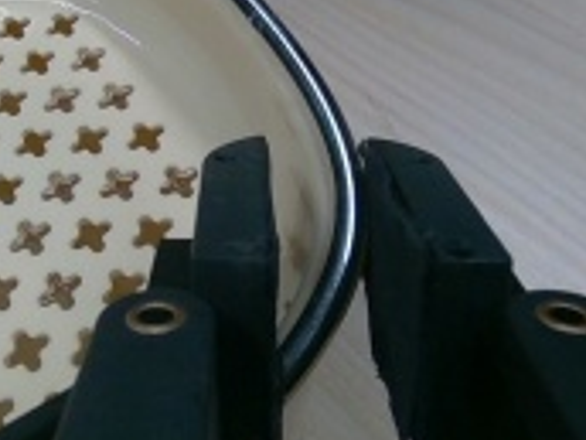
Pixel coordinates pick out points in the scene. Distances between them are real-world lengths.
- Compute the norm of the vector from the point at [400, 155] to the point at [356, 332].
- 5.4 inches
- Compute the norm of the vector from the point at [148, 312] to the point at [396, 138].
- 7.9 inches
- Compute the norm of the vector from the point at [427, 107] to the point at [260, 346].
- 8.0 inches
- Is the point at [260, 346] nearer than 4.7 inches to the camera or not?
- yes
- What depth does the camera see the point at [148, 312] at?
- 2.9 inches
